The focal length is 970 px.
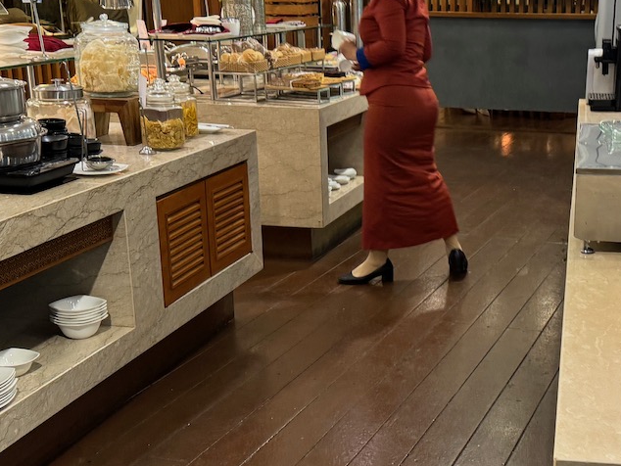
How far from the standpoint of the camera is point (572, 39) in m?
10.5

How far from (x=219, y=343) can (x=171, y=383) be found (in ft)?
1.47

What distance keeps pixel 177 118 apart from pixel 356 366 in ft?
3.98

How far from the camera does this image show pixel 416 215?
501 cm

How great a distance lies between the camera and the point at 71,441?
3.41 metres

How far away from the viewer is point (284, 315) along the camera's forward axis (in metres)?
4.66

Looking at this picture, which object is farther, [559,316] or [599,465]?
[559,316]

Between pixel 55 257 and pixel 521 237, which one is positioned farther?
pixel 521 237

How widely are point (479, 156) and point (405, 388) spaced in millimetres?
5478

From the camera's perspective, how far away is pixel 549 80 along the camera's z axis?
1067 centimetres

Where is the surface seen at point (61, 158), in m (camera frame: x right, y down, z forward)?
(-0.79, -0.24, 3.30)

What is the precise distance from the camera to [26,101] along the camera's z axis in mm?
3492

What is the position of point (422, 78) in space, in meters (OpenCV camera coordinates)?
(0.57, -0.78, 4.91)

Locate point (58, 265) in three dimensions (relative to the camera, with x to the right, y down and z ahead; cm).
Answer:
(-85, 12, 351)

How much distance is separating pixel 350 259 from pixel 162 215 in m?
2.05

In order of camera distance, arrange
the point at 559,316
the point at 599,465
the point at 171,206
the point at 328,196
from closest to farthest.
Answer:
1. the point at 599,465
2. the point at 171,206
3. the point at 559,316
4. the point at 328,196

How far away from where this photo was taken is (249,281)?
206 inches

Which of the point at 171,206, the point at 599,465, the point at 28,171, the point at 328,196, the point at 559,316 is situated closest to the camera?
the point at 599,465

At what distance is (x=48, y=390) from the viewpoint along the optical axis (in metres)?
3.06

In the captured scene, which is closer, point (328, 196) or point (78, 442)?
point (78, 442)

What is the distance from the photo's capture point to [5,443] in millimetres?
2879

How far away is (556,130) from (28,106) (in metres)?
7.53

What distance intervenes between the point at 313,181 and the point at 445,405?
2.10 metres
